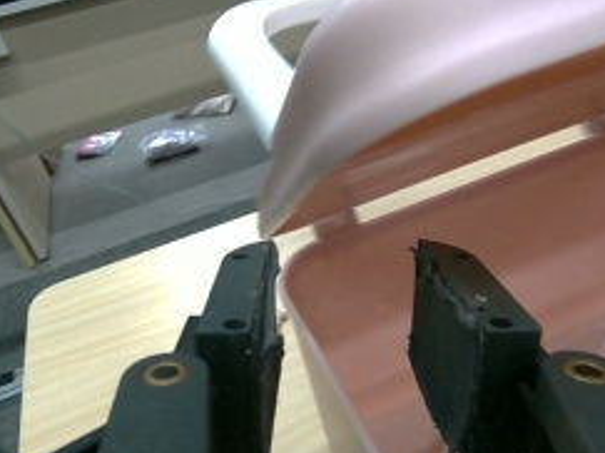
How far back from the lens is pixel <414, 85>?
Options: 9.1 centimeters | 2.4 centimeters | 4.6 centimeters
9.1 centimeters
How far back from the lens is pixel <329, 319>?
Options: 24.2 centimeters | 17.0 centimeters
24.2 centimeters
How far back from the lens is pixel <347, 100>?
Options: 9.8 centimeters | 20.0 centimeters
9.8 centimeters
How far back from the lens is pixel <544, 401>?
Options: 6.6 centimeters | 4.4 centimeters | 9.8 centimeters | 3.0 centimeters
6.6 centimeters
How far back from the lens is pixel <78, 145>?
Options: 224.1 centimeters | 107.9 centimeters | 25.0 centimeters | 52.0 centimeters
224.1 centimeters
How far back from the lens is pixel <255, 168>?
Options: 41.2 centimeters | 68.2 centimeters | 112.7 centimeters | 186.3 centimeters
186.3 centimeters
